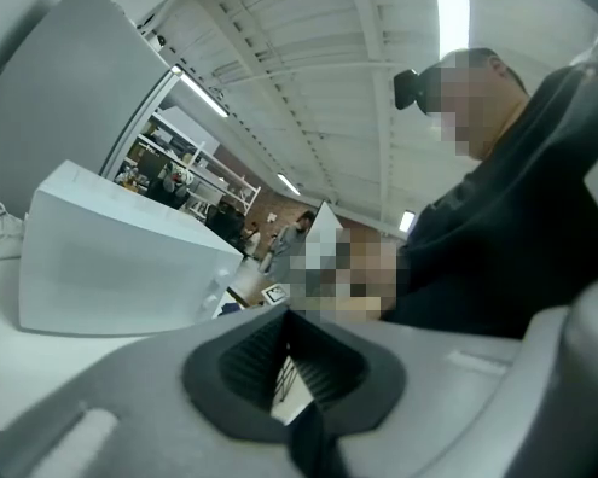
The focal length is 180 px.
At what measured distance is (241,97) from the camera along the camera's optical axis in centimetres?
240.0

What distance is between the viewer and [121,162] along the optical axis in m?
0.455

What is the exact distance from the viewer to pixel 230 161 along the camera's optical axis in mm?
3960

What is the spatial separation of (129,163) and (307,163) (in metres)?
3.352

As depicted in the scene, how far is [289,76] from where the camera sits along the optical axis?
5.727 feet

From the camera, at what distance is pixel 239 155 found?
12.632ft

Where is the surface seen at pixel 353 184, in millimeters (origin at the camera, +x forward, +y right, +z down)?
(3966, 1245, -1219)

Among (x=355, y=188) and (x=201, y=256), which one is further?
(x=355, y=188)

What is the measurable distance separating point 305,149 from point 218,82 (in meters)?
1.968

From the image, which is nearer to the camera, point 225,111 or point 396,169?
point 225,111

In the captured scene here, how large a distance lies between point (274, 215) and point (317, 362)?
4.406 metres

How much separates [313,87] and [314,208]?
9.182 feet

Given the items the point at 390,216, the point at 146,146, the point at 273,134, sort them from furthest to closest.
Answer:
the point at 390,216
the point at 273,134
the point at 146,146

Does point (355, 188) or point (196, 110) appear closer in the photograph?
point (196, 110)

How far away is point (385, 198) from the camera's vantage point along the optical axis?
3.580m

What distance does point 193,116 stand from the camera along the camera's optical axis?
3002 mm

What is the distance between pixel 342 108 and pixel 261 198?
3013 mm

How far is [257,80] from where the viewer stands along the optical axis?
174.6 centimetres

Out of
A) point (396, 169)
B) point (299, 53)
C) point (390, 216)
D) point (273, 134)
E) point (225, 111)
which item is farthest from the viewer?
point (390, 216)

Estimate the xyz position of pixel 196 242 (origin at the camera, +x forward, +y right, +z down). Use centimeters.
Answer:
(35.2, -21.6, 1.0)

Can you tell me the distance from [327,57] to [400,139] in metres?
1.366

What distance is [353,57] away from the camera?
4.026ft

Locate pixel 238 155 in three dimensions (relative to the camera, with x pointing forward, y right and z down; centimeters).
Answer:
(384.6, -140.1, -196.7)
